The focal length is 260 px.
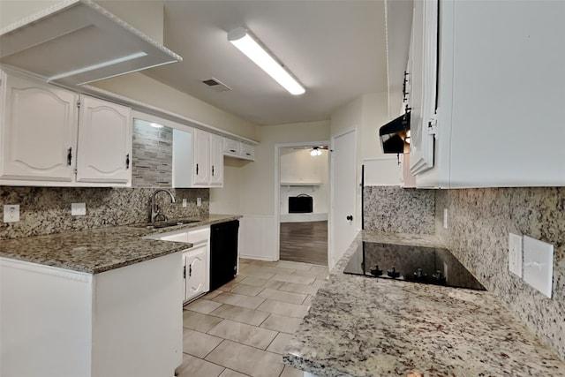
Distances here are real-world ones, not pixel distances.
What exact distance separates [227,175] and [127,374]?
3.60 m

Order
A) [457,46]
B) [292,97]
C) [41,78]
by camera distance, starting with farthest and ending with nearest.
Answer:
[292,97] → [41,78] → [457,46]

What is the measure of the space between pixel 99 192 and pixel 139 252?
126 centimetres

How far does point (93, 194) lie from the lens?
2439mm

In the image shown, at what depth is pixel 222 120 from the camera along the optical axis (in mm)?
4176

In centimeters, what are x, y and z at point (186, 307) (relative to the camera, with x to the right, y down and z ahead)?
(-107, 134, 291)

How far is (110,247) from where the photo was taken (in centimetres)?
173

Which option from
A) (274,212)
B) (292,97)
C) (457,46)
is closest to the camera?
(457,46)

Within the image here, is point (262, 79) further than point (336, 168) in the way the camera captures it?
No

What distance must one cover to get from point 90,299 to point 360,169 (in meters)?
2.98

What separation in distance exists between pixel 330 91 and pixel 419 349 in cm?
319

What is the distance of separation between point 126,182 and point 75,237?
2.04 ft

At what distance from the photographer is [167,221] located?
3225 mm

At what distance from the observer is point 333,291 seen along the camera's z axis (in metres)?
1.04

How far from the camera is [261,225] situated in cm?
501

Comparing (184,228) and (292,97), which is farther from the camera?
(292,97)

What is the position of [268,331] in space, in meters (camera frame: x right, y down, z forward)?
(-0.13, 1.36, 2.47)

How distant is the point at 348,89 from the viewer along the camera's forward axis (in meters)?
3.29

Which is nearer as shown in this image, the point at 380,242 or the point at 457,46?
the point at 457,46

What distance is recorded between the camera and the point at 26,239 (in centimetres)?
188

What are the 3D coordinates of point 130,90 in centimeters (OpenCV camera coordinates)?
(-159, -102, 271)

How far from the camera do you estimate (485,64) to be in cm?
46

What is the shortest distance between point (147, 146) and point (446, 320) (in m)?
3.21
